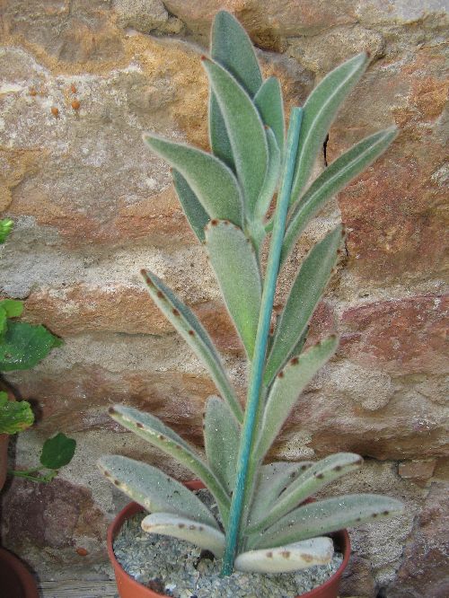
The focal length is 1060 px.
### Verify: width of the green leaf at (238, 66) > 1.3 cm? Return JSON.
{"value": true}

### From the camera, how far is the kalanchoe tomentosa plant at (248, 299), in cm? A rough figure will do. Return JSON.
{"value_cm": 57}

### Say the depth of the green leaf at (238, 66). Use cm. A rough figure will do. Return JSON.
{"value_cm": 58}

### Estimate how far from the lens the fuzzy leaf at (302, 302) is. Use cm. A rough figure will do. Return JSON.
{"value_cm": 58}

